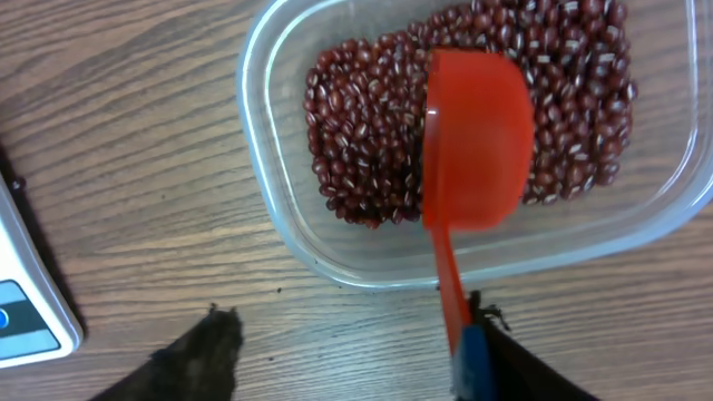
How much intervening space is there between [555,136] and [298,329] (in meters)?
0.181

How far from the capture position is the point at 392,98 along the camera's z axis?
167 mm

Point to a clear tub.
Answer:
[267,167]

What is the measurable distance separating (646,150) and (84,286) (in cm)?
34.5

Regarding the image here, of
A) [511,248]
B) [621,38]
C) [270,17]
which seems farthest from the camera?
[511,248]

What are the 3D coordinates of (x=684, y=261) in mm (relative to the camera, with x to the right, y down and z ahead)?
(181, 34, 196)

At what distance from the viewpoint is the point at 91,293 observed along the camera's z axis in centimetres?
23.9

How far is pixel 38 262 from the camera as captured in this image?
225 millimetres

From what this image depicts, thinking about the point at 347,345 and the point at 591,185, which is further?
the point at 347,345

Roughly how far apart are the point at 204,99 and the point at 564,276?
22.7 cm

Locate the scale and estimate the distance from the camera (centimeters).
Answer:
(28, 312), 22.4 centimeters

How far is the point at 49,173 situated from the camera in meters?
0.221

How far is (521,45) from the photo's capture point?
5.93 inches

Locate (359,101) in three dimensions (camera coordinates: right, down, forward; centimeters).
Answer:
(0.3, -4.5, 16.8)

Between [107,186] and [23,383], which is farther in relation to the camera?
[23,383]

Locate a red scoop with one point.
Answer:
(474,134)

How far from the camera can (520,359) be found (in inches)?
2.66

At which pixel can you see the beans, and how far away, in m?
(357, 134), 0.168 m

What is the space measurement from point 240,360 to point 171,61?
190 millimetres

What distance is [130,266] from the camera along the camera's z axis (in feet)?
0.759

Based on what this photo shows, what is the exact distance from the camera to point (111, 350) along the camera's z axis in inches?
9.81
